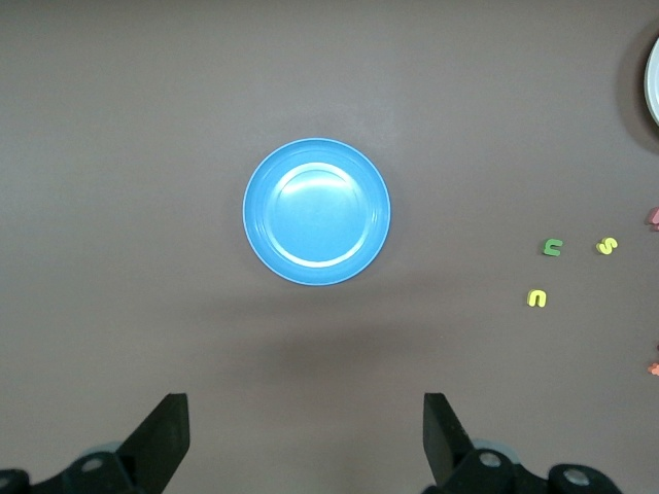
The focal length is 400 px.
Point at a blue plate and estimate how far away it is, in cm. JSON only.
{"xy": [316, 210], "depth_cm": 55.1}
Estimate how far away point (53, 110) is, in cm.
53.7
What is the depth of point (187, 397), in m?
0.586
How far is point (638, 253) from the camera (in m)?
0.571
